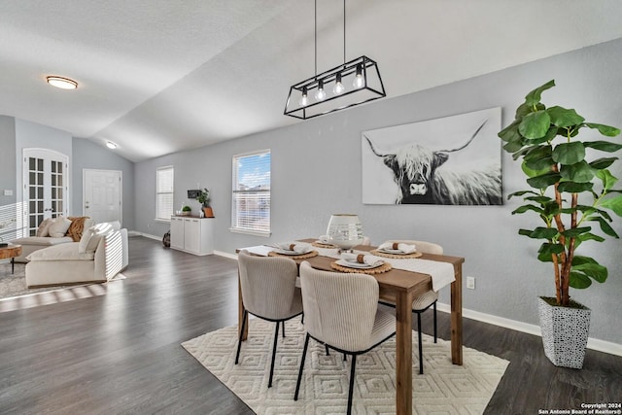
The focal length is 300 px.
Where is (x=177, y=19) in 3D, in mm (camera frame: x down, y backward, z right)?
(-1876, -2955, -1337)

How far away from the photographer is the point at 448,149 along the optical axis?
314 cm

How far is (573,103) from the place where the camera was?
8.26 feet

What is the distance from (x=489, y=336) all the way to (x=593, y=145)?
173 cm

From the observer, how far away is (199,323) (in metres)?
2.92

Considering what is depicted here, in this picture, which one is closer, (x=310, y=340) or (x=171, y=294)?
(x=310, y=340)

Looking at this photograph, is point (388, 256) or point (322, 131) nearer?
point (388, 256)

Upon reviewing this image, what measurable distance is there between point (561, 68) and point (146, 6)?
377 cm

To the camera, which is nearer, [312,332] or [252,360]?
[312,332]

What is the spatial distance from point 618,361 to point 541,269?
2.55 feet

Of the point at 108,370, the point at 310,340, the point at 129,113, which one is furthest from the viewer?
the point at 129,113

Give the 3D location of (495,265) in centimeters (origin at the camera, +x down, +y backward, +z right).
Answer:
(57, -290, 181)

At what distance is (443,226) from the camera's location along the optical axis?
323cm

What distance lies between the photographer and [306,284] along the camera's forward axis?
5.53ft

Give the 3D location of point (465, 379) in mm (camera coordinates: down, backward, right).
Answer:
(1166, -2002, 1044)

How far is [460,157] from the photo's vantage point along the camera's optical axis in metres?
3.07

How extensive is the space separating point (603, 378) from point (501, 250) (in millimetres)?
1140

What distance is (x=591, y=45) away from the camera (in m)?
2.41

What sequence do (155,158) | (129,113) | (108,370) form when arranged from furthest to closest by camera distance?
(155,158)
(129,113)
(108,370)

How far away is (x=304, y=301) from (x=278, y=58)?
2.93 metres

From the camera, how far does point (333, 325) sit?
1.61m

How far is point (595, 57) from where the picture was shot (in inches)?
94.8

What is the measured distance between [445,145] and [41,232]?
282 inches
